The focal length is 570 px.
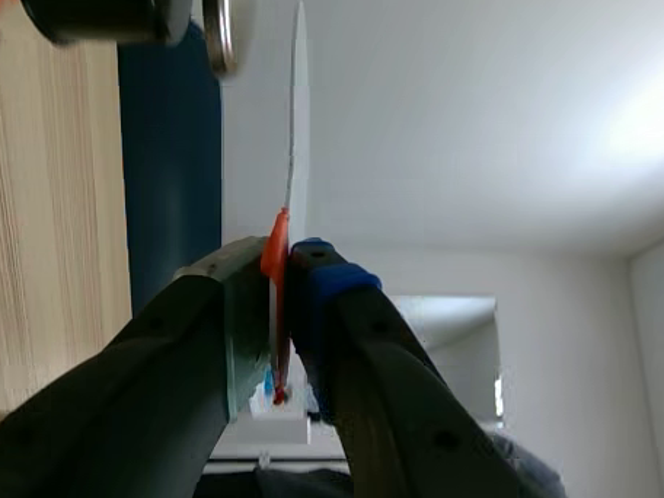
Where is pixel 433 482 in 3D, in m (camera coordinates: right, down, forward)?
(0.011, 0.025, 0.060)

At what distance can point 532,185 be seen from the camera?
79.03 inches

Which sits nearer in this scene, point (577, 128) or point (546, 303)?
point (577, 128)

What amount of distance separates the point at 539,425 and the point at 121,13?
263.4cm

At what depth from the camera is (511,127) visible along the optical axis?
5.473ft

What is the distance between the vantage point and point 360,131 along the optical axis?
1724mm

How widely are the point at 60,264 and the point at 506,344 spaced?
239.3cm

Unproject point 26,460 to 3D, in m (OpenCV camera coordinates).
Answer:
(-0.032, 0.022, 0.060)

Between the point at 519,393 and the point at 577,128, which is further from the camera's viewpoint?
the point at 519,393

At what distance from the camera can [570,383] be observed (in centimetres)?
248.6

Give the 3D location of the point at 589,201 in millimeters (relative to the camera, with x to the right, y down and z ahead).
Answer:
(958, -177, 2103)

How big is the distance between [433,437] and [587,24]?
1.419 m

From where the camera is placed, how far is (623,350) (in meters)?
2.529

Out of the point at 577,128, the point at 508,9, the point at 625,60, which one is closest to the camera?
the point at 508,9

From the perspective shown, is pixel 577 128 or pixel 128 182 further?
pixel 577 128

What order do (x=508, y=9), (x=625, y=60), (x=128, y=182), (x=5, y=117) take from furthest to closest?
1. (x=625, y=60)
2. (x=508, y=9)
3. (x=128, y=182)
4. (x=5, y=117)

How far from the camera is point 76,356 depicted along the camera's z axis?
1.357 feet

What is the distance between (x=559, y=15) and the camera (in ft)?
4.045

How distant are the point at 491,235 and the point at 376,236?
0.492 metres

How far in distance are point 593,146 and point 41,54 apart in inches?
67.58

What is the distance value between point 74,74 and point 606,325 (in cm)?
263.8

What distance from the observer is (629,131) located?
1.656 m

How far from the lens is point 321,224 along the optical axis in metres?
2.416
